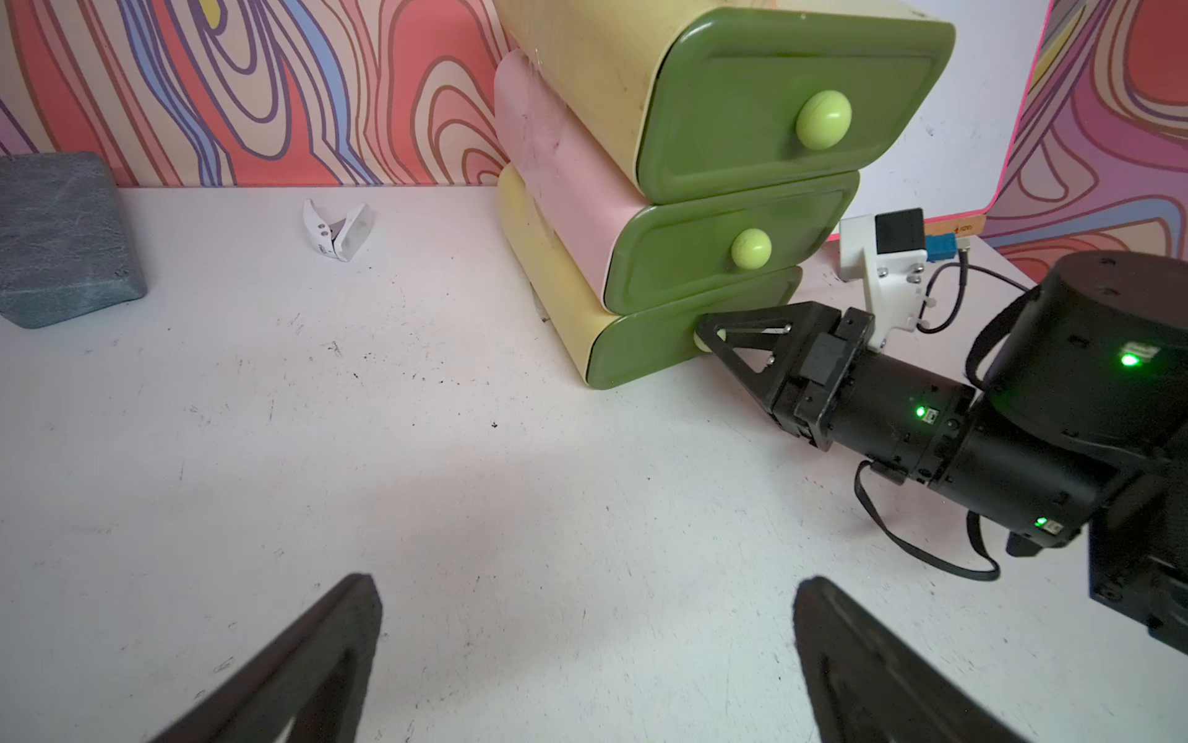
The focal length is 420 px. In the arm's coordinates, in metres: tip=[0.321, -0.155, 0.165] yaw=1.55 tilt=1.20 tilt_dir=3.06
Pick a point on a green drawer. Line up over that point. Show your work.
Green drawer: pixel (670, 259)
Spot straight below the gripper: (548, 687)
Error right in the picture ≈ 0.048 m
Error up in the picture ≈ 0.178 m
Picture right, in the arm's axes = (cos(yaw), sin(yaw)) = (cos(1.55), sin(1.55)) = (0.021, 1.000)
Picture up, in the arm's axes = (-sin(yaw), cos(yaw)) = (-1.000, 0.021)
Move = error right × picture right + error up × picture up = 0.048 × (0.021, 1.000) + 0.178 × (-1.000, 0.021) = (-0.177, 0.052) m
Goal = tip + move = (0.321, -0.155) + (-0.177, 0.052) = (0.144, -0.103) m
Distance to move = √((-0.177)² + 0.052²) = 0.184 m
Lined up to begin with (within 0.02 m)? 0.184 ≥ 0.02, so no
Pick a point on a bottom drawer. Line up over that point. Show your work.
Bottom drawer: pixel (620, 347)
Spot straight below the gripper: (548, 687)
Error right in the picture ≈ 0.032 m
Error up in the picture ≈ 0.173 m
Picture right, in the arm's axes = (cos(yaw), sin(yaw)) = (cos(1.55), sin(1.55)) = (0.021, 1.000)
Picture up, in the arm's axes = (-sin(yaw), cos(yaw)) = (-1.000, 0.021)
Move = error right × picture right + error up × picture up = 0.032 × (0.021, 1.000) + 0.173 × (-1.000, 0.021) = (-0.172, 0.036) m
Goal = tip + move = (0.321, -0.155) + (-0.172, 0.036) = (0.149, -0.119) m
Distance to move = √((-0.172)² + 0.036²) = 0.176 m
Lined up to begin with (within 0.02 m)? 0.176 ≥ 0.02, so no
